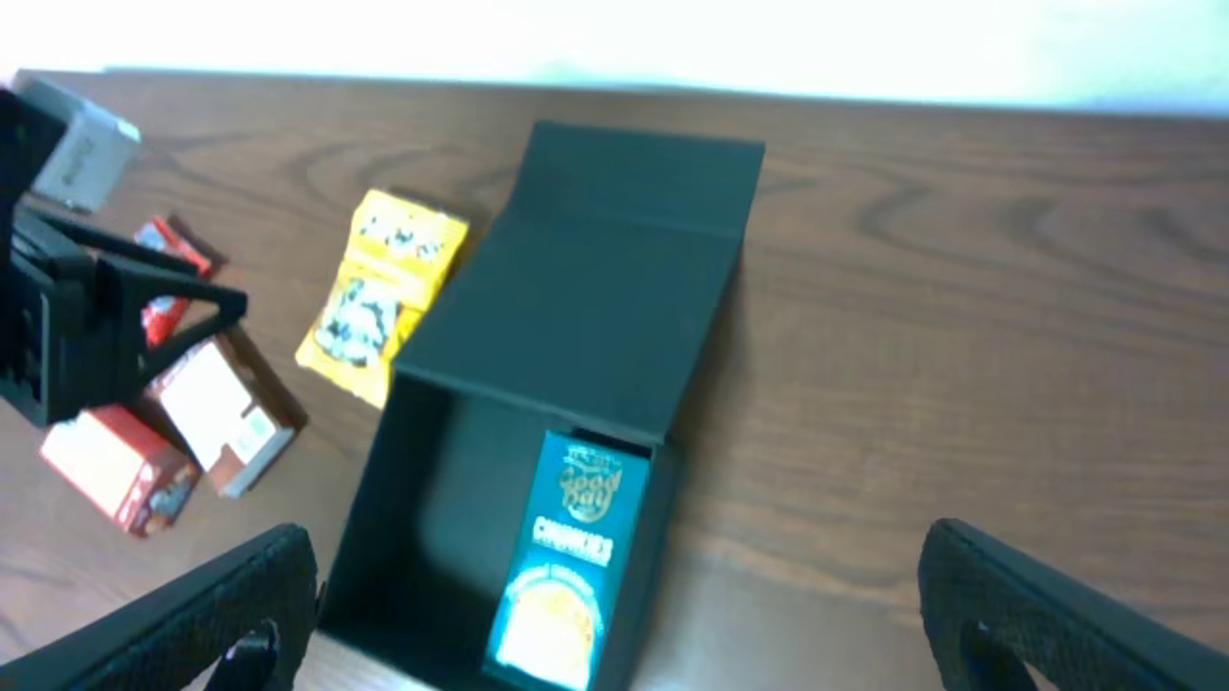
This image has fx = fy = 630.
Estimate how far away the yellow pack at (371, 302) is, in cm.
52.5
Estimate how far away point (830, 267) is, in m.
0.441
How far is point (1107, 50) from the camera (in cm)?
37.5
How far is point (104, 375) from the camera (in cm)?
26.8
